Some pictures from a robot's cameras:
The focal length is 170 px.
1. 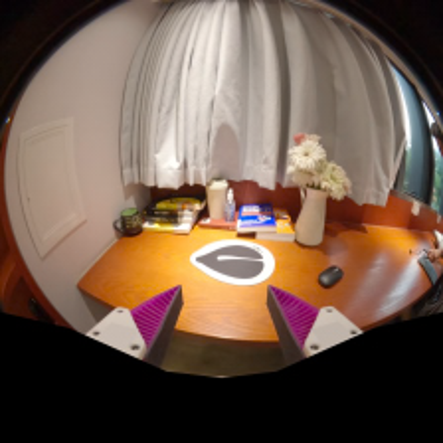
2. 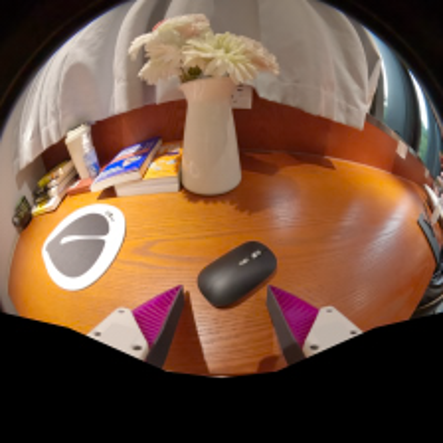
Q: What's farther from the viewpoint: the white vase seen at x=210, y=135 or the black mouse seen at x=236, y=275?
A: the white vase
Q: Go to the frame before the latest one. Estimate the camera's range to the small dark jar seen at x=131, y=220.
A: approximately 0.620 metres
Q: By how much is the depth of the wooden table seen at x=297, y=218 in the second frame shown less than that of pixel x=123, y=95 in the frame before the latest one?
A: 0.185 metres
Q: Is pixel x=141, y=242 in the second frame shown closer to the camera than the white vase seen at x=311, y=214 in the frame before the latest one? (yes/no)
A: yes
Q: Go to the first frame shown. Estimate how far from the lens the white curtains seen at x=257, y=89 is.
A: approximately 0.523 metres
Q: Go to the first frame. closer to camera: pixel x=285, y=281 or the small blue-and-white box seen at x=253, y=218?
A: pixel x=285, y=281
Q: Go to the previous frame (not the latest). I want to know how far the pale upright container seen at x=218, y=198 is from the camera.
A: approximately 0.687 metres
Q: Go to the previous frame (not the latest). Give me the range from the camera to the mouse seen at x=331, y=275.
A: approximately 0.411 metres
